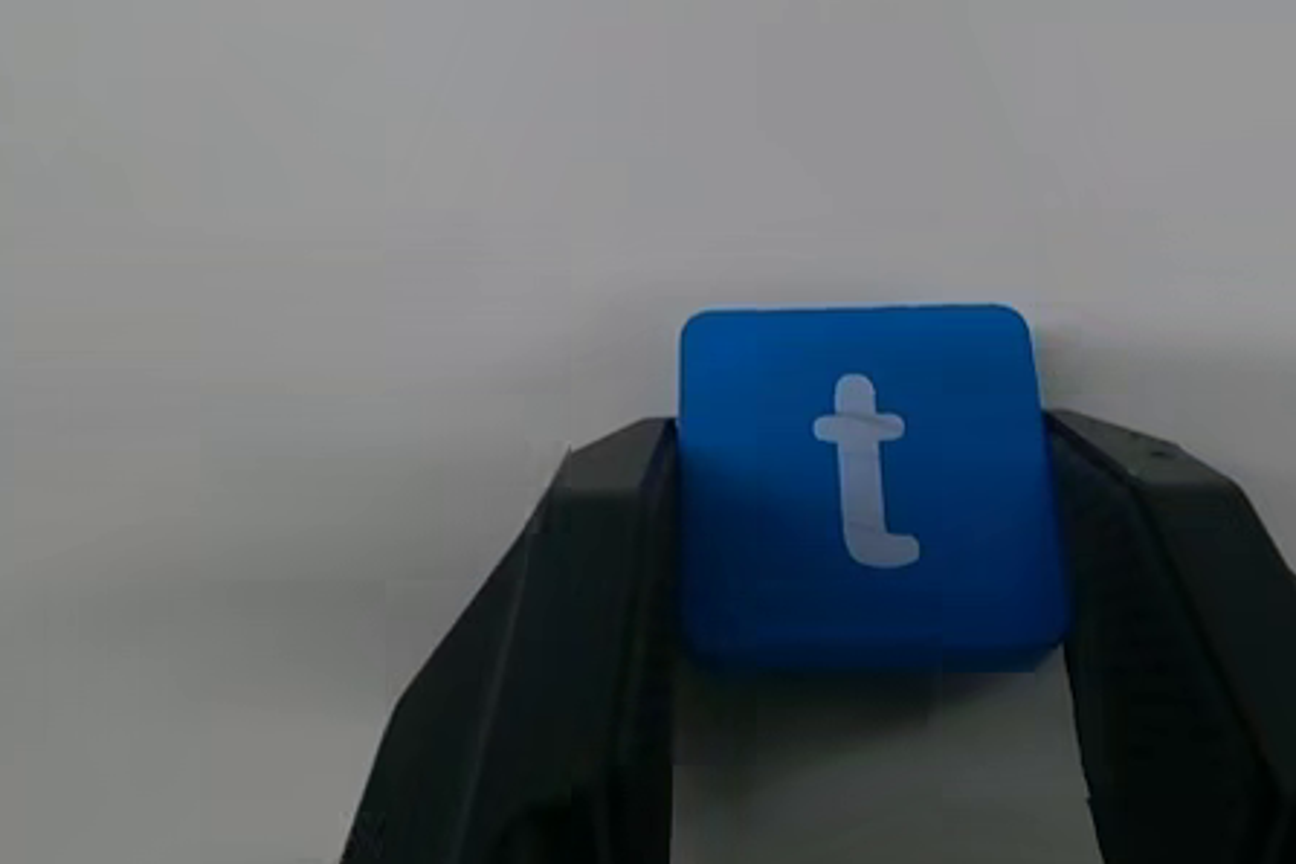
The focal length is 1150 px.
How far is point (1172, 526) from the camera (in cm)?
7.3
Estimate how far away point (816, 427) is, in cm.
9.6
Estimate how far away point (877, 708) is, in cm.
10.8
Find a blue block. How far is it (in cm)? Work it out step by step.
Location: (868, 523)
Opposite edges: (870, 308), (876, 668)
Apparent size = √((876 - 870)² + (668 - 308)²) = 360 px
Actual size ≈ 3.1 cm
Depth = focal length × actual size / apparent size = 1150 × 3.1 / 360 = 9.9 cm
